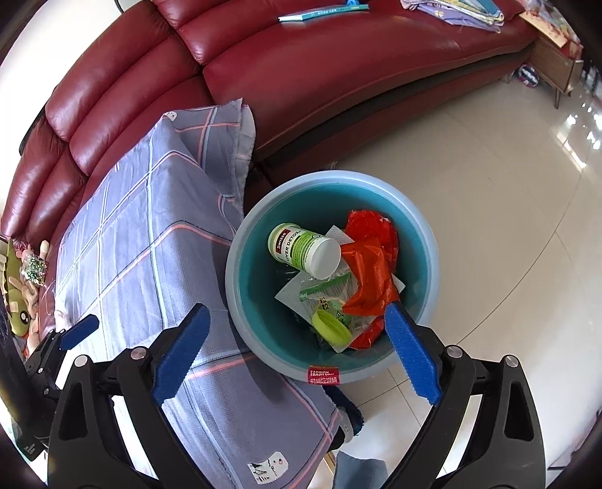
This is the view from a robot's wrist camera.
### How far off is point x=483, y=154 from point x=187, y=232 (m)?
~0.947m

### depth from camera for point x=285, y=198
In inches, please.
~11.0in

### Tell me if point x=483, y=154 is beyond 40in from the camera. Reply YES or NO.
NO

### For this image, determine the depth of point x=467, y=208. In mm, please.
~578mm

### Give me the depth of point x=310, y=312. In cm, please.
~30.0cm

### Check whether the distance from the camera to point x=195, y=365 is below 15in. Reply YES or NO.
YES

